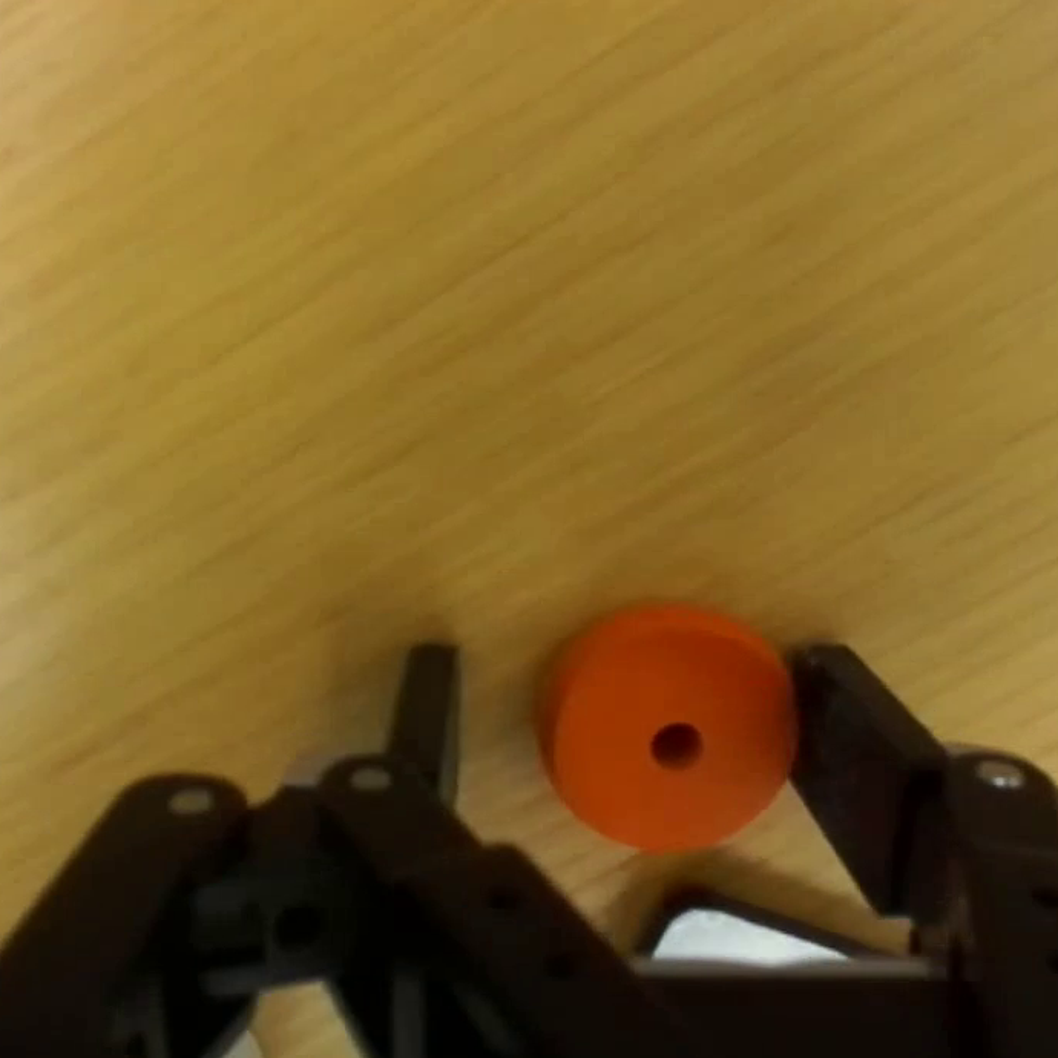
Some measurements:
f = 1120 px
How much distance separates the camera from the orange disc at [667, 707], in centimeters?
Maybe 15.7 cm.
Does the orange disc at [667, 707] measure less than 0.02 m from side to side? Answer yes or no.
No.
